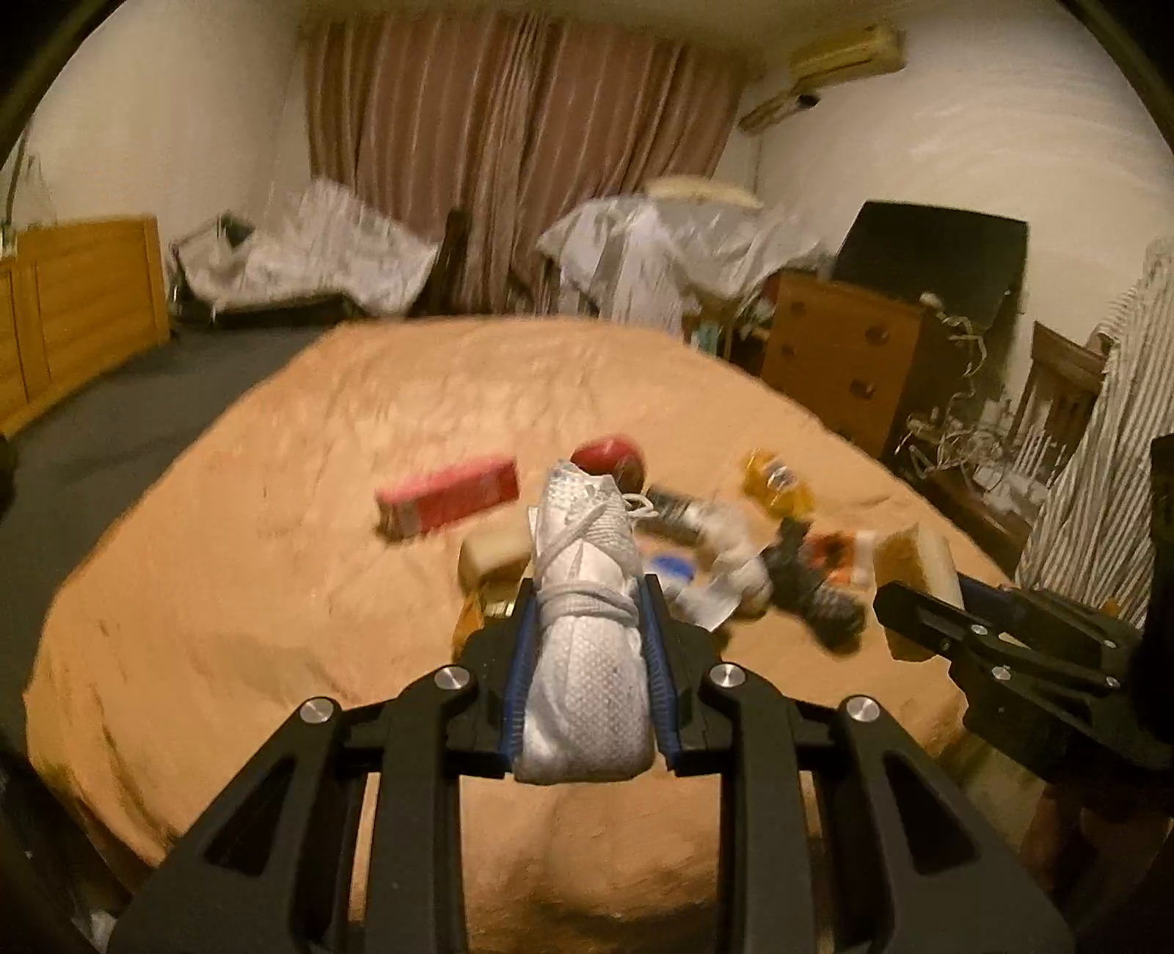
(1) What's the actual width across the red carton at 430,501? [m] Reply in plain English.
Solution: I'd say 0.05 m.
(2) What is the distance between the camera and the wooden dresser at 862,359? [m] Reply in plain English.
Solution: That's 1.25 m.
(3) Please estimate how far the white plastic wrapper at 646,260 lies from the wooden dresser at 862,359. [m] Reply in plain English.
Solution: 1.06 m or so.
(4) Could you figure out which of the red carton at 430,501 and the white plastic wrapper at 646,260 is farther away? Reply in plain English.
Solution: The white plastic wrapper, it's more distant.
